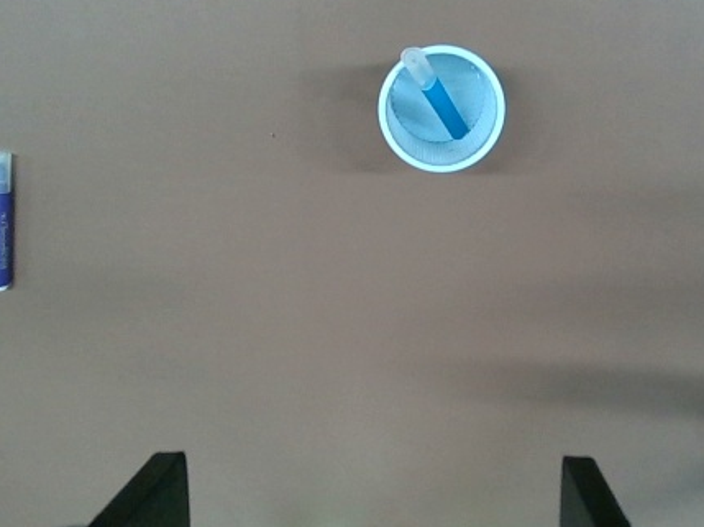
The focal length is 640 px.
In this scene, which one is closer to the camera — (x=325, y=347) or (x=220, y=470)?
(x=325, y=347)

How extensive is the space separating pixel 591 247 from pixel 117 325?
0.456m

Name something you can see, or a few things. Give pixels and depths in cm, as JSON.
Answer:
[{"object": "sky blue marker", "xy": [438, 99], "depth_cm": 46.8}]

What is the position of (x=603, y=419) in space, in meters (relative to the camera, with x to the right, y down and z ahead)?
(0.255, 0.159, 0.626)

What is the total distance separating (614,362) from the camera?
1.976ft

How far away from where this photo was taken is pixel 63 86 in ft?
1.847

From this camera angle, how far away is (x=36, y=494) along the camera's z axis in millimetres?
720

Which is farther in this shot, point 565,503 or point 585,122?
point 585,122

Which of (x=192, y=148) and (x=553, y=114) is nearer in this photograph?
(x=553, y=114)

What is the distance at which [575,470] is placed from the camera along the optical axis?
136mm

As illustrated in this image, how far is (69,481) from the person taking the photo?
0.710 metres

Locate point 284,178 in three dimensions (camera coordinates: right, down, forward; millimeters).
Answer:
(-58, -76, 572)

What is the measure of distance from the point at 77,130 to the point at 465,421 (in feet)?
1.483

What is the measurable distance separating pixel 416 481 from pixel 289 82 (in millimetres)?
421

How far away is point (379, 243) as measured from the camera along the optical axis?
0.584m

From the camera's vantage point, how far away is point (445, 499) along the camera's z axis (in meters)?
0.677

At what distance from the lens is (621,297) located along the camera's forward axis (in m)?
0.579

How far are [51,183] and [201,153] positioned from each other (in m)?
0.139
